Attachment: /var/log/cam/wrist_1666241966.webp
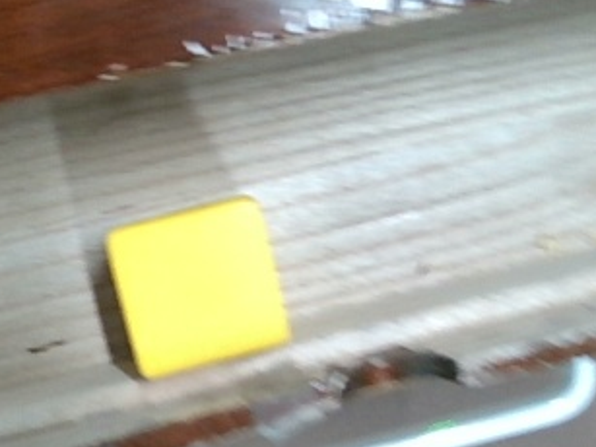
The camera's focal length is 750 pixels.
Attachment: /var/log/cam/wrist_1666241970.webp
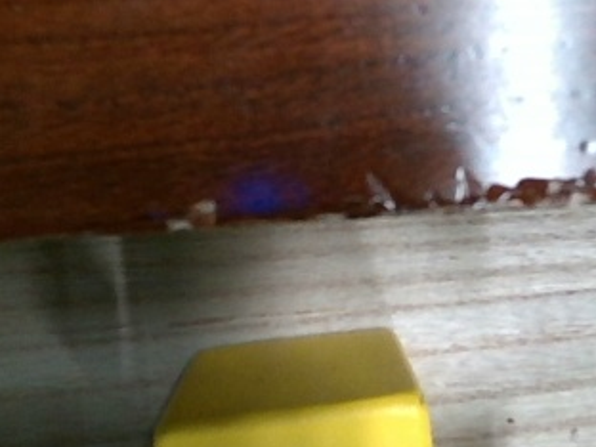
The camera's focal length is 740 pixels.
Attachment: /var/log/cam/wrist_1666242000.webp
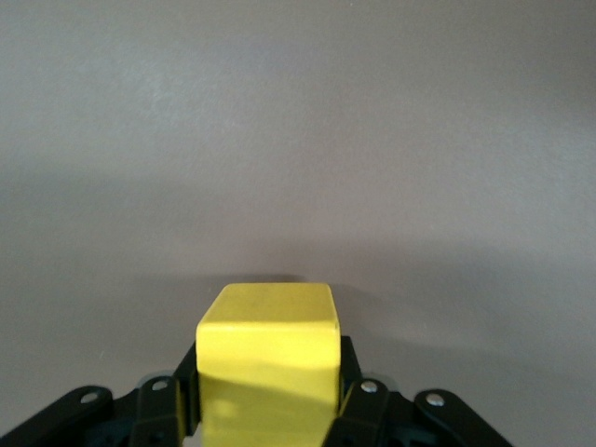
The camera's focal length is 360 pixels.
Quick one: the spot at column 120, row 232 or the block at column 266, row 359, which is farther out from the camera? The spot at column 120, row 232
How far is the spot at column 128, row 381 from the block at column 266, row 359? Approximately 4.7 in
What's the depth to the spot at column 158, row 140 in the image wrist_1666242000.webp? Approximately 7.1 in
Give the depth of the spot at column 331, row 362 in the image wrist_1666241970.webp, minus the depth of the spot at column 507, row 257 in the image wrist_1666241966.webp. -5.6 in
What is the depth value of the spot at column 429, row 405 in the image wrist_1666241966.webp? Approximately 11.3 in
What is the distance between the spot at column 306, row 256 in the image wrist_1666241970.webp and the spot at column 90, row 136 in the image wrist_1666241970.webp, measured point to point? Approximately 3.7 in
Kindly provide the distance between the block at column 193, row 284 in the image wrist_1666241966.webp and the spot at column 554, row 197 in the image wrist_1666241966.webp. Approximately 6.0 in
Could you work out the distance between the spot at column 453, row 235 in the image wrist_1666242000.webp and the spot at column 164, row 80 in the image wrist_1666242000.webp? Approximately 6.4 in
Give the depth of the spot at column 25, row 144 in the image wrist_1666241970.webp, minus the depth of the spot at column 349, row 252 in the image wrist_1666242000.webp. -3.7 in
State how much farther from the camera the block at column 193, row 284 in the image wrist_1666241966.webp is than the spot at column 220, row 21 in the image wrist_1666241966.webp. Approximately 1.4 in
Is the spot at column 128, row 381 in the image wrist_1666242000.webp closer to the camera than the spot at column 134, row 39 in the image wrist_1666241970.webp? No
